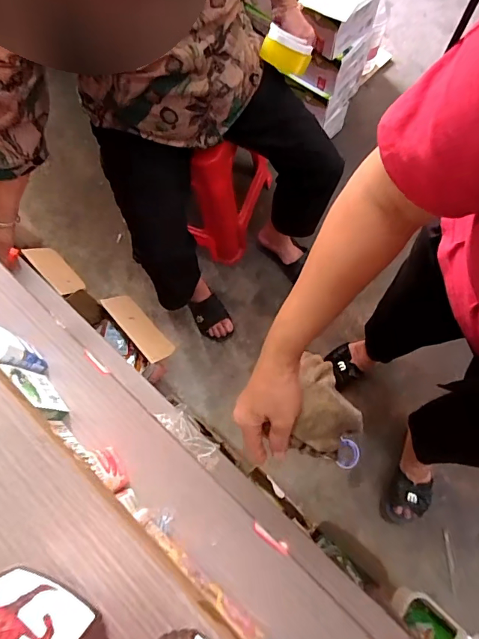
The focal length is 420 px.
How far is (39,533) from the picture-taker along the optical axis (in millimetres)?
212

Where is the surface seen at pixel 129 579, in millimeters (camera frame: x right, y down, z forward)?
(-44, 104, 208)

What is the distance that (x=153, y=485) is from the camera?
518 millimetres

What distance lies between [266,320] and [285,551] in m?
0.814

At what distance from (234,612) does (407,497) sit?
2.655 ft

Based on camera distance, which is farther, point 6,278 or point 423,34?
point 423,34

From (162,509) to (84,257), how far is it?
104.4cm

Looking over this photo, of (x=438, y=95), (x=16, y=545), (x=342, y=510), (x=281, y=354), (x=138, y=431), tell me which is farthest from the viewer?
(x=342, y=510)

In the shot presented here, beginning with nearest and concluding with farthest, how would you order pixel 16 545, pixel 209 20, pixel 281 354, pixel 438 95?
pixel 16 545
pixel 438 95
pixel 281 354
pixel 209 20

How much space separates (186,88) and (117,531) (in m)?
0.701

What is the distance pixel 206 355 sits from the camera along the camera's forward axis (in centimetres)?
124.9

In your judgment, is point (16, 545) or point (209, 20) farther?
point (209, 20)

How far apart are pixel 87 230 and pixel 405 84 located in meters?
1.340

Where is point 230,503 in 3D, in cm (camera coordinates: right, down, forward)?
(-0.5, 19.2, 52.1)

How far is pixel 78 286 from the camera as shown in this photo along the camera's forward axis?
1.141 meters

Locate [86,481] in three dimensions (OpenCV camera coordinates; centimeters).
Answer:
(-6.9, 6.9, 21.9)

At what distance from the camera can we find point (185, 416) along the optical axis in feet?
2.600

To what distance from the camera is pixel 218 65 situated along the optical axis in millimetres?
687

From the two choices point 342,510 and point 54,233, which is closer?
point 342,510

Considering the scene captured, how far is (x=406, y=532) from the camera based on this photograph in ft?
3.810

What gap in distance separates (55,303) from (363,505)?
902mm

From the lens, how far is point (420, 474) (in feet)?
3.727

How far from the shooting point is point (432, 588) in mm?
1155
